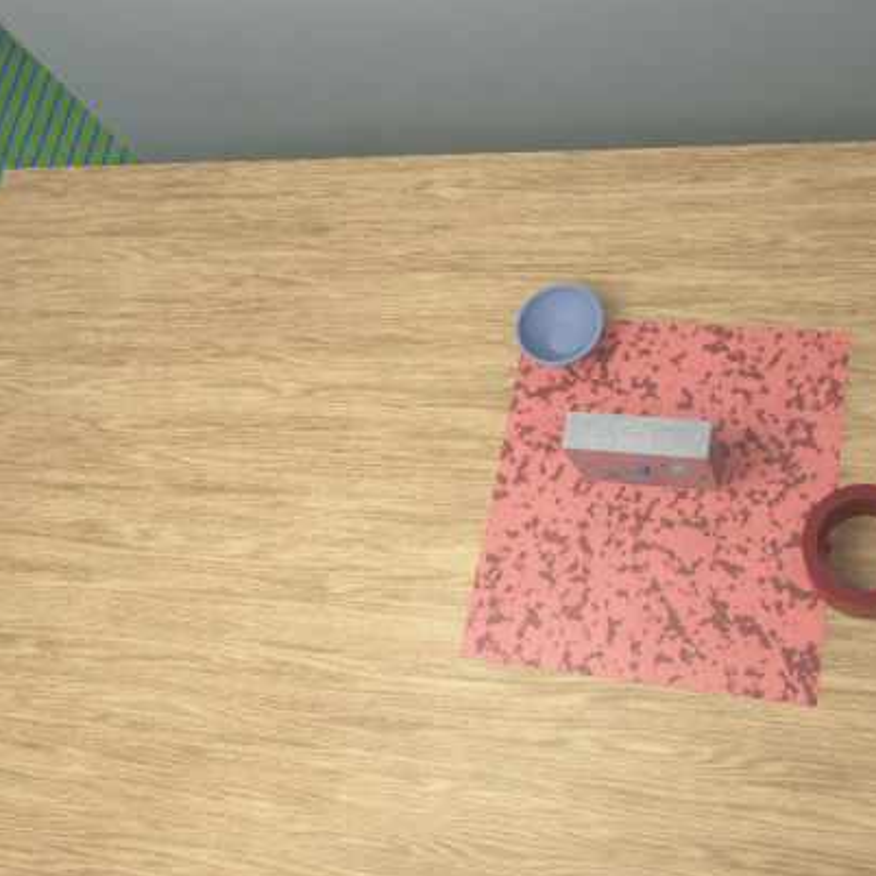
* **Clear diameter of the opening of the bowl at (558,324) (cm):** 7.8
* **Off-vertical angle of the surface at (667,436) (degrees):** 90
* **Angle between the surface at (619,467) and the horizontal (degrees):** 89
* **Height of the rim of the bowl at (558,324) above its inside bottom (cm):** 2.9
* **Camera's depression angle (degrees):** 60
